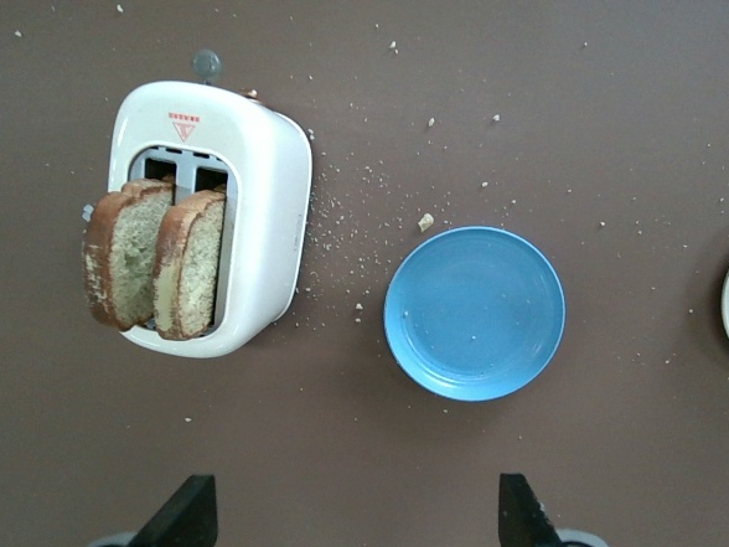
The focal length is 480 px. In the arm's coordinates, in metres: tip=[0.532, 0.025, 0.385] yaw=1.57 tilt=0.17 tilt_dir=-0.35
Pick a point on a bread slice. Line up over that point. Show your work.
Bread slice: pixel (119, 241)
Spot straight below the gripper: (399, 277)
Offset right in the image ≈ -0.183 m
Offset up in the image ≈ 0.066 m
Image right, in the arm's axes = (cos(yaw), sin(yaw)) = (cos(1.57), sin(1.57)) = (0.001, 1.000)
Image up, in the arm's axes = (-sin(yaw), cos(yaw)) = (-1.000, 0.001)
Move = offset right × image right + offset up × image up = -0.183 × (0.001, 1.000) + 0.066 × (-1.000, 0.001) = (-0.066, -0.183) m
Goal = tip + move = (0.532, 0.025) + (-0.066, -0.183) = (0.466, -0.158) m
Length of the move = √((-0.066)² + (-0.183)²) = 0.195 m
Already lined up (within 0.02 m)? 0.195 ≥ 0.02, so no
